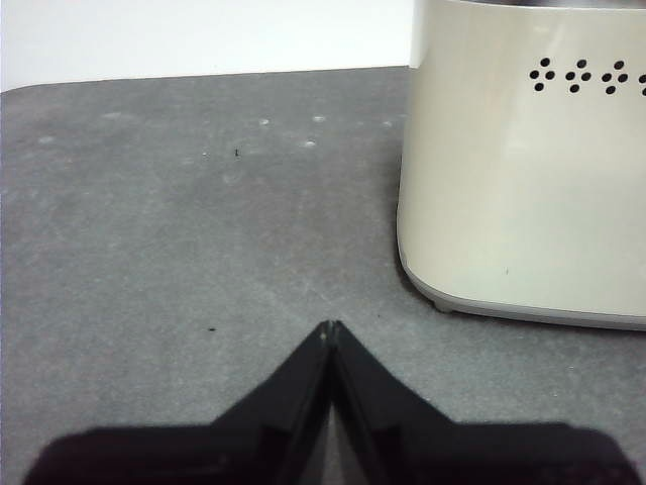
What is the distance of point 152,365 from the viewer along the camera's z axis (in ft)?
0.824

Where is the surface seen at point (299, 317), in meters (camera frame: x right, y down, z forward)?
(-0.019, 0.045, 0.276)

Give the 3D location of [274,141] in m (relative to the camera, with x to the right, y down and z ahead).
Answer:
(-0.060, -0.107, 0.486)

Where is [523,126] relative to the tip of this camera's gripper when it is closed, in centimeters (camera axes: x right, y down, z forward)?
(8.0, -7.5, 5.8)

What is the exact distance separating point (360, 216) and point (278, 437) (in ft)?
0.999

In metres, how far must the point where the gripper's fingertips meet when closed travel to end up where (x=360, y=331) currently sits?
0.137

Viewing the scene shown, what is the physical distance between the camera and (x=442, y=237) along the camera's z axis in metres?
0.240

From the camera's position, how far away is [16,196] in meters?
0.407

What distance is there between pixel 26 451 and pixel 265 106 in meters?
0.452

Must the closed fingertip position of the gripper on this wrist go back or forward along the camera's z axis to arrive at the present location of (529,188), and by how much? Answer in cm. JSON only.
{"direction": "forward", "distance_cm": 7.3}

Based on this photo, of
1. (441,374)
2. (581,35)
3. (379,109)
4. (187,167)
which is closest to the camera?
(581,35)

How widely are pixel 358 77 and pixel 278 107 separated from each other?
150 millimetres

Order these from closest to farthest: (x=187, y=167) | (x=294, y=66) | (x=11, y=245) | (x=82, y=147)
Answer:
(x=11, y=245), (x=187, y=167), (x=82, y=147), (x=294, y=66)

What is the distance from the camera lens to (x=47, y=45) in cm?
64.7

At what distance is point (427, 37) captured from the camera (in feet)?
0.667

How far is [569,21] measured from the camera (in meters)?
0.165

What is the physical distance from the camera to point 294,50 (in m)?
0.665

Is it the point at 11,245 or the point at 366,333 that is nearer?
the point at 366,333

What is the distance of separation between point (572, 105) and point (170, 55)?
621mm

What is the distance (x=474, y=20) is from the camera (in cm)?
17.7

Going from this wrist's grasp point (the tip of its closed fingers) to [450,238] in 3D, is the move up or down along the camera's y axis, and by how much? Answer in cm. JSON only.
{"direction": "up", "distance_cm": 2.9}

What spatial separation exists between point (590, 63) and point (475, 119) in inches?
1.78

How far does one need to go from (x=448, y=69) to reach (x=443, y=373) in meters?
0.150

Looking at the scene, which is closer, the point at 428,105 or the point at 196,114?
the point at 428,105

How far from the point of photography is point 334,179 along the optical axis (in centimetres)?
41.6

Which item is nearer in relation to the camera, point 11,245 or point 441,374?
point 441,374

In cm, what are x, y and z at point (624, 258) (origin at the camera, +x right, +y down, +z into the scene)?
(14.0, 0.7, 22.0)
